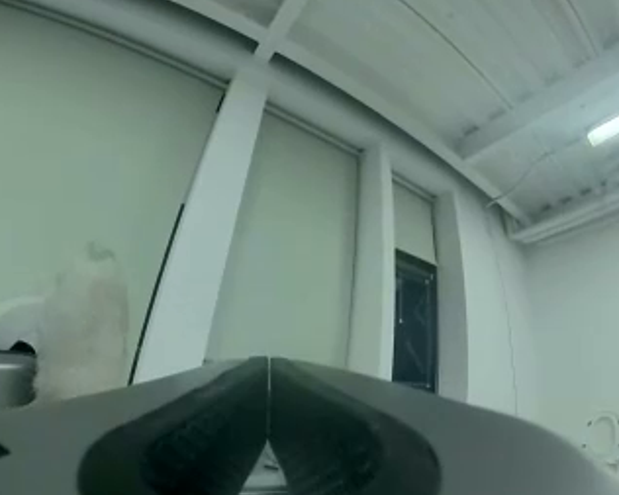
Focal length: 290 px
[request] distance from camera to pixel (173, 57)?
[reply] 130.6 centimeters
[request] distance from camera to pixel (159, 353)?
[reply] 88.8 centimeters
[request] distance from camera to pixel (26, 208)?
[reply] 82.5 centimeters
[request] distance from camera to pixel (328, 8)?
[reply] 130.9 centimeters
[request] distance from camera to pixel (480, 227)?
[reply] 239.9 centimeters
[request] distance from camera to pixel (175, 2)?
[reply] 120.0 centimeters
